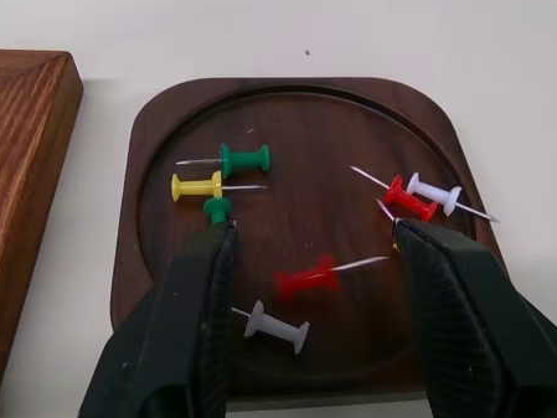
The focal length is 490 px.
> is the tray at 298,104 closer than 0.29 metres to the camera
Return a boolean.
True
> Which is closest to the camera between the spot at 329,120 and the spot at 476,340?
The spot at 476,340
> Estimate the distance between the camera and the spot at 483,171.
0.151 metres
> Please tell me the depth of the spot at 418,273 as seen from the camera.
0.101 metres
